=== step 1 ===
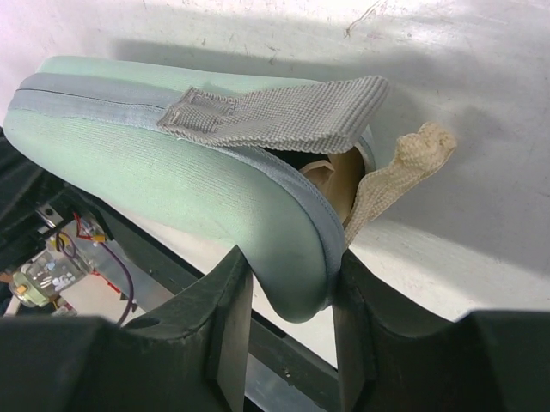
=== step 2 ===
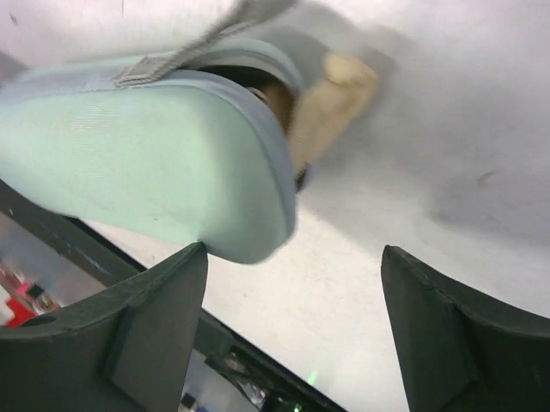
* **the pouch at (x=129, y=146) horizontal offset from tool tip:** left 57 mm
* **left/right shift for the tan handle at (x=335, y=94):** right 14 mm
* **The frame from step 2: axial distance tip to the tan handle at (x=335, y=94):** 19 mm
